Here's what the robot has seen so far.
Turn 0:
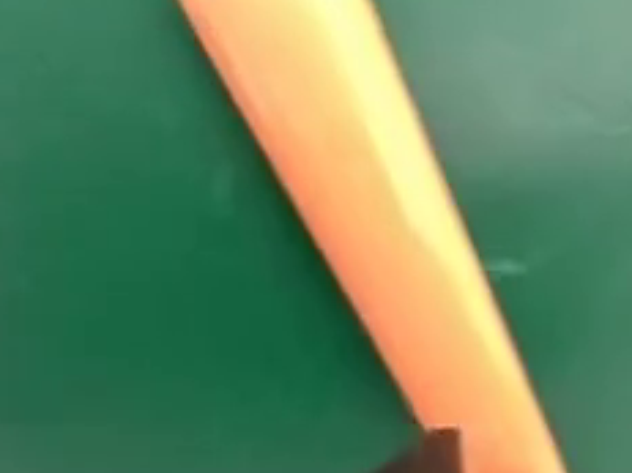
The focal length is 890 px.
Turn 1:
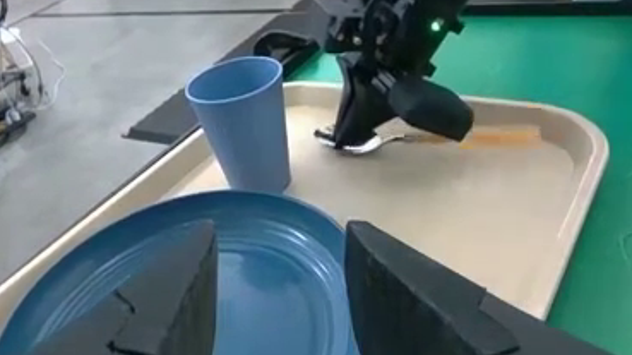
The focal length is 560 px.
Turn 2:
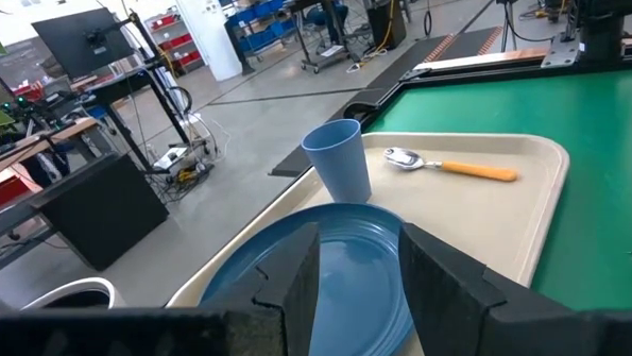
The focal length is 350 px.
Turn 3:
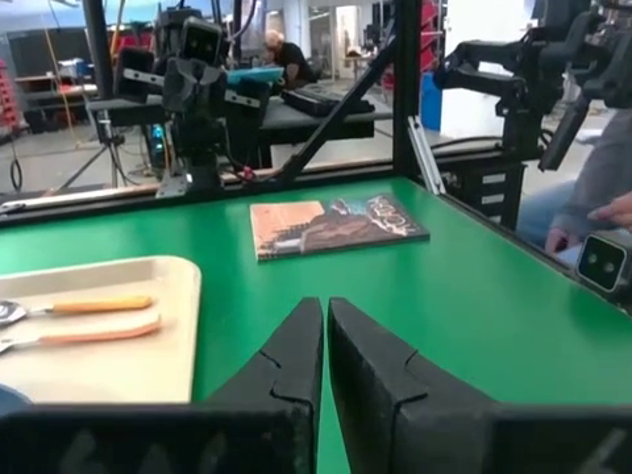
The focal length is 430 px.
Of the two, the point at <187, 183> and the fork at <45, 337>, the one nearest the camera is the fork at <45, 337>.
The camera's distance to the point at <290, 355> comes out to 7.1 centimetres.
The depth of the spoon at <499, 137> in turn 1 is 51.5 centimetres.
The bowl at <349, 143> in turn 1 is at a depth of 52.6 centimetres.
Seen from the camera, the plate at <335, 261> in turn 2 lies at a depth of 40.7 centimetres.
